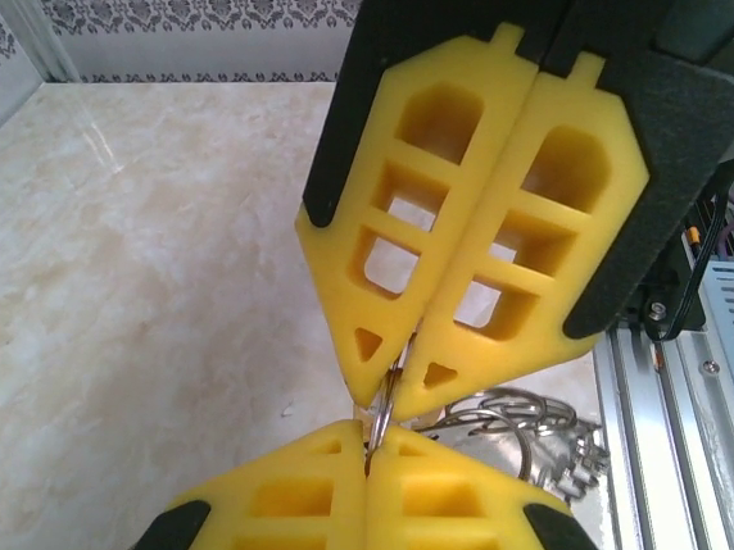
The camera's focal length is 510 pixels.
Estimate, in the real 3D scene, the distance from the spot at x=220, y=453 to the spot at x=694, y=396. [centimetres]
~32.7 cm
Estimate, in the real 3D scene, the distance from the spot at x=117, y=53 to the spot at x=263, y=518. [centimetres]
~85.1 cm
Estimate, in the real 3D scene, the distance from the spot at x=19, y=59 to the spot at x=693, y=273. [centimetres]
~87.9 cm
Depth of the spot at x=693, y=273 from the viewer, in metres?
The spot at x=693, y=273 sits about 0.355 m away.
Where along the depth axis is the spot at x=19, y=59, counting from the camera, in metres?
It's 0.718 m away.
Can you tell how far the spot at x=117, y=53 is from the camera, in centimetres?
The camera is 74.2 cm from the spot at x=117, y=53.
